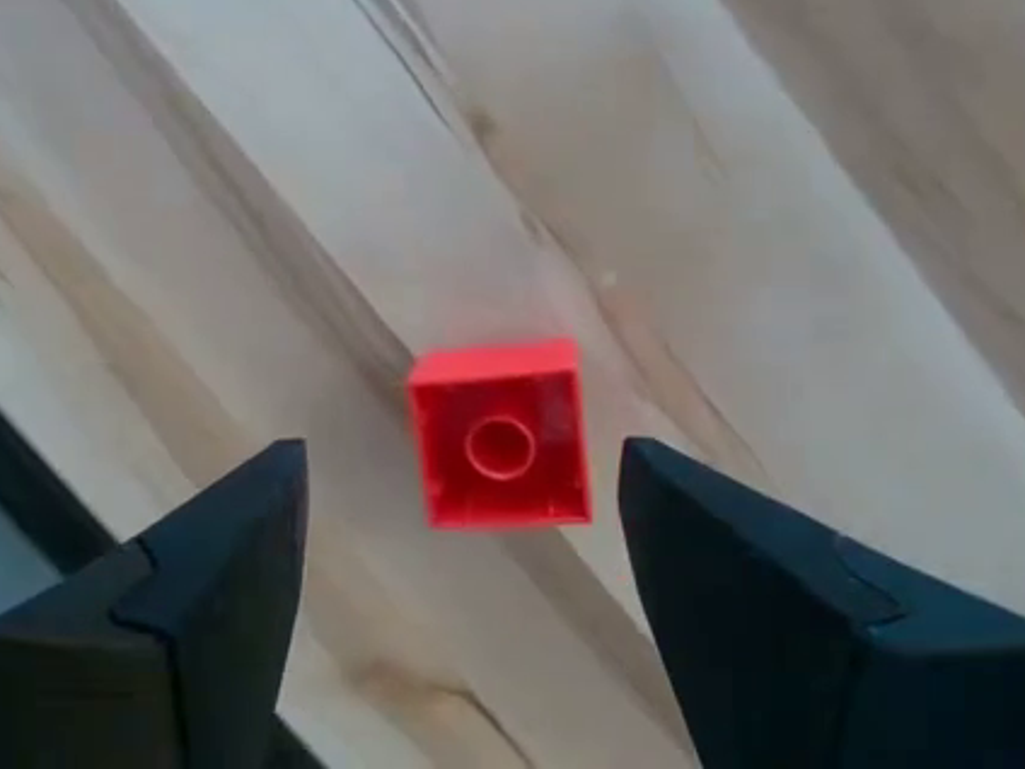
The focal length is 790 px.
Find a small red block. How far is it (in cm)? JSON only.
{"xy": [494, 395], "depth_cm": 14.7}
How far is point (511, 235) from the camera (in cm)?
15.8
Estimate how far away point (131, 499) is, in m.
0.196
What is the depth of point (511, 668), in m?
0.188
